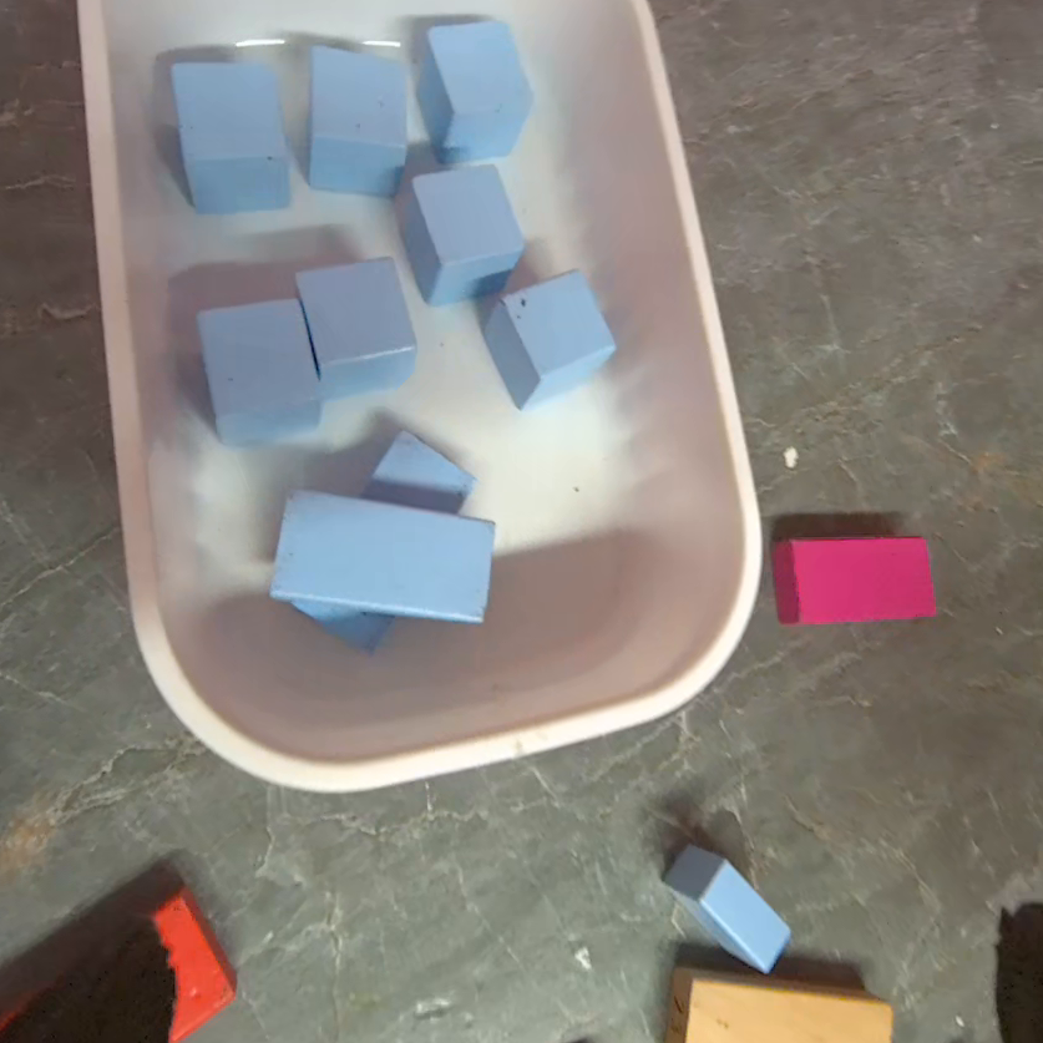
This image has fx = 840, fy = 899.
grip width for the blue cube at column 358, row 85 (mm) = 29
the small blue block at column 233, row 131 grip opening (mm) = 30
estimated depth of the small blue block at column 233, row 131 (mm) = 254
